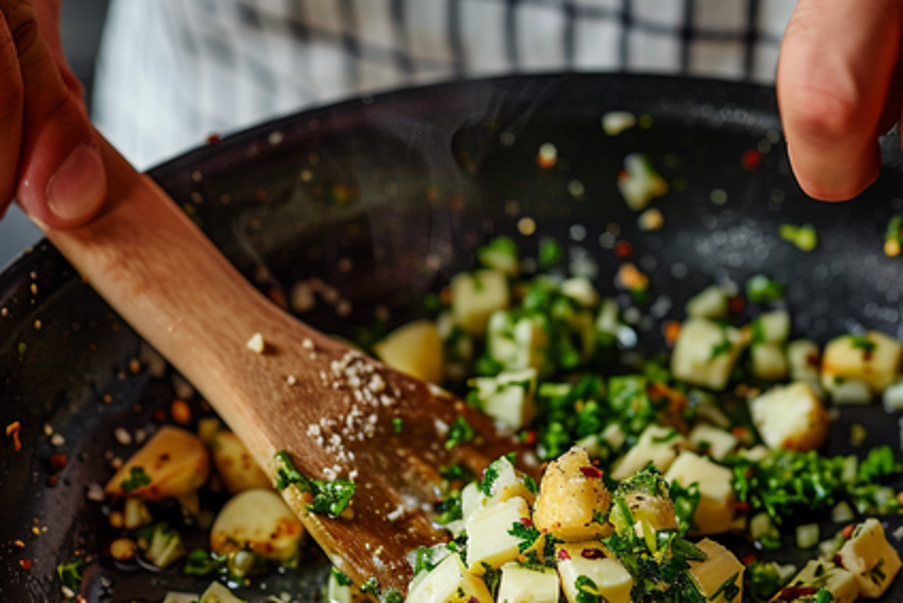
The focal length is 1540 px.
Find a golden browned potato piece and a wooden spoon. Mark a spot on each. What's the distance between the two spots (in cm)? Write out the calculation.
Golden browned potato piece: pixel (162, 467), depth ≈ 40.2 cm
Wooden spoon: pixel (282, 382), depth ≈ 40.2 cm
Difference in the image plane ≈ 3.8 cm
Depth difference = 40.2 − 40.2 = 0.0 cm
Distance = √(difference in the image plane² + depth difference²) = √(3.8² + 0.0²) = 3.8 cm
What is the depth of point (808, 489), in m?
0.41
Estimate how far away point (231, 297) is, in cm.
40.7
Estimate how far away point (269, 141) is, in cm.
43.3
